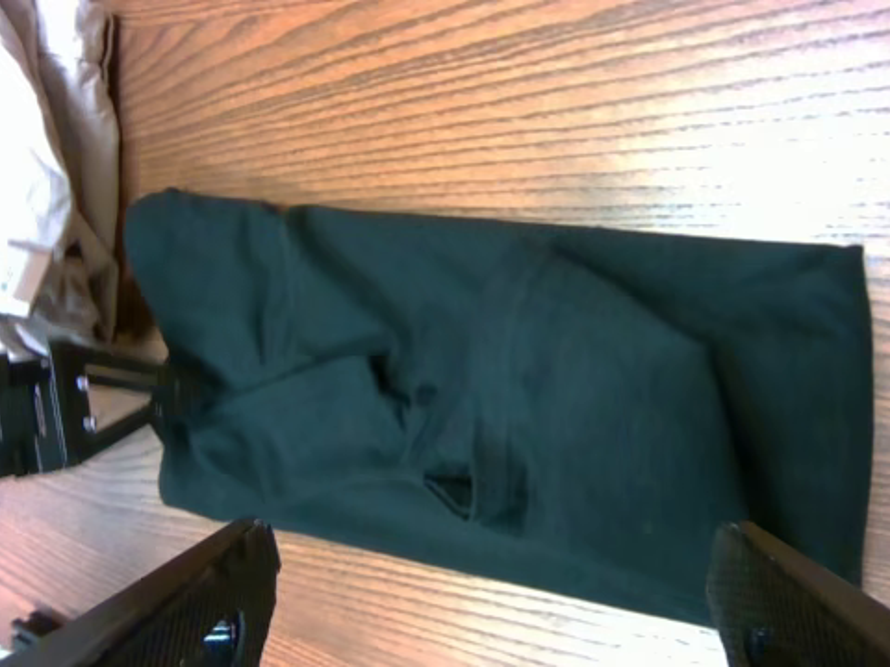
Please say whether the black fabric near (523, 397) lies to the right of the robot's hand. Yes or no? yes
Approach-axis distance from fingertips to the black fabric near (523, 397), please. 5.9 in
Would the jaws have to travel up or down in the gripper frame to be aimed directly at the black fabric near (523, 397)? down
